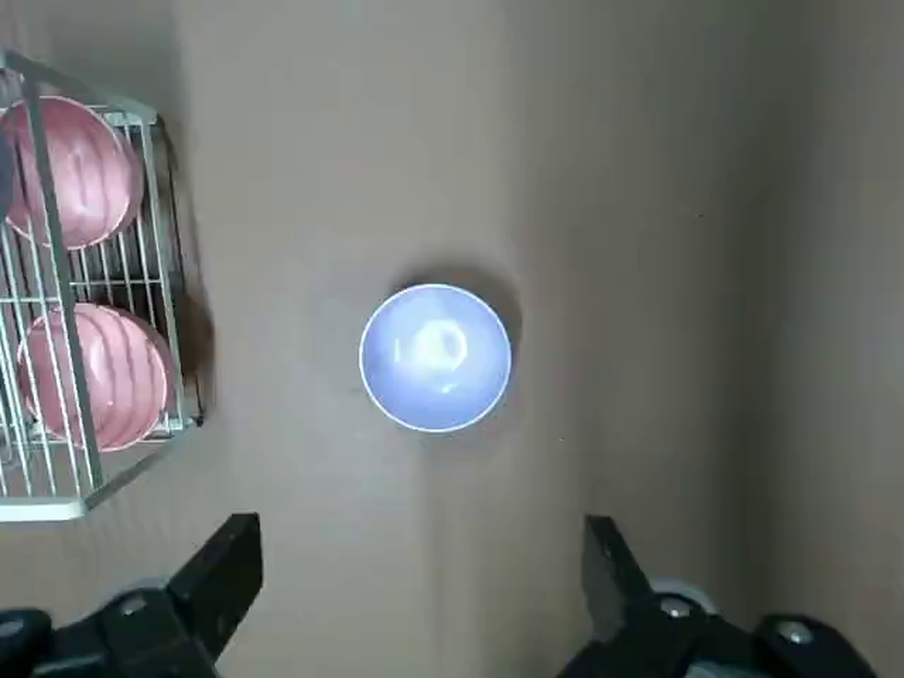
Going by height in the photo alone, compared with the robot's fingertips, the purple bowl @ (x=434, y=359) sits higher.
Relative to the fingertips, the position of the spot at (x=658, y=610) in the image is lower.
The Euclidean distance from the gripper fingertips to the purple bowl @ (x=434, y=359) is 37.6 centimetres.
